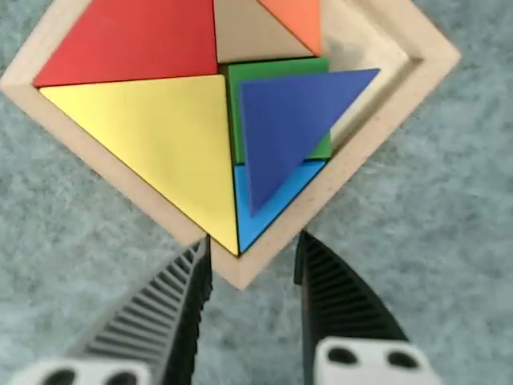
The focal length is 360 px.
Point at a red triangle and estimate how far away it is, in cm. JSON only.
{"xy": [132, 41], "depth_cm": 11.9}
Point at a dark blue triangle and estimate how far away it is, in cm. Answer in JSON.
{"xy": [289, 120], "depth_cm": 11.9}
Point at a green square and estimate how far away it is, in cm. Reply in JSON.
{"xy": [239, 71], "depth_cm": 11.9}
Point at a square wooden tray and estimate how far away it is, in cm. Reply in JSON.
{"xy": [365, 141], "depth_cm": 12.5}
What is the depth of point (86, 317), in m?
0.16
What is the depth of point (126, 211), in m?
0.14
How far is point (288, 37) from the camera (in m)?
0.12
